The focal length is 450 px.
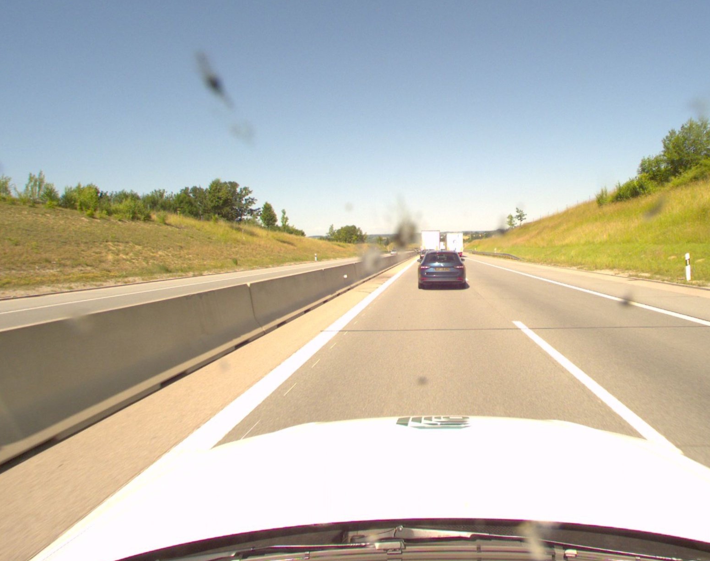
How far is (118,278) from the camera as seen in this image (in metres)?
28.6

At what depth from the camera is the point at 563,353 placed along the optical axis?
6020mm

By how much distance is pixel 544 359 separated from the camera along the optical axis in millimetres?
5658

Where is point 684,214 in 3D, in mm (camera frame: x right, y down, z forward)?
(20185, -3952, 24253)

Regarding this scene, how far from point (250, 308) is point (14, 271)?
21426 millimetres

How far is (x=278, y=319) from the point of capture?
9.97 meters

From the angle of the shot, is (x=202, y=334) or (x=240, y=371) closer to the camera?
(x=240, y=371)

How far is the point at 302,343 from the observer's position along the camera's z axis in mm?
7483

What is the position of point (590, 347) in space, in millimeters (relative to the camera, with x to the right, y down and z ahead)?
(3481, 988, 6184)

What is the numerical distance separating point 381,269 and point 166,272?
15342 mm

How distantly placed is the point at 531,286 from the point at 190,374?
13.5m

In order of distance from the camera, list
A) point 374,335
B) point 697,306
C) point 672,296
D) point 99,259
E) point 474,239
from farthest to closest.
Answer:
point 474,239, point 99,259, point 672,296, point 697,306, point 374,335

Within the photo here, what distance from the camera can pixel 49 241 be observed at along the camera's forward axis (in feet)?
101

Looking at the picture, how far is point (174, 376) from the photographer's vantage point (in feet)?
20.0

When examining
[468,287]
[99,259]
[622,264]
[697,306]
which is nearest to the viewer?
[697,306]

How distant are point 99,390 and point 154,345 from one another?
3.52 ft

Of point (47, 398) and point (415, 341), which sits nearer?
point (47, 398)

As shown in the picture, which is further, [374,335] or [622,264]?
[622,264]

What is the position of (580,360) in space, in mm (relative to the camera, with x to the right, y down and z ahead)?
(2986, 1054, 5573)

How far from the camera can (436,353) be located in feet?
20.7

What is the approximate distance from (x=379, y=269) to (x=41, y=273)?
1769cm

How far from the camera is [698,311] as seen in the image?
904 centimetres

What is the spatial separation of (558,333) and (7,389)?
707 cm
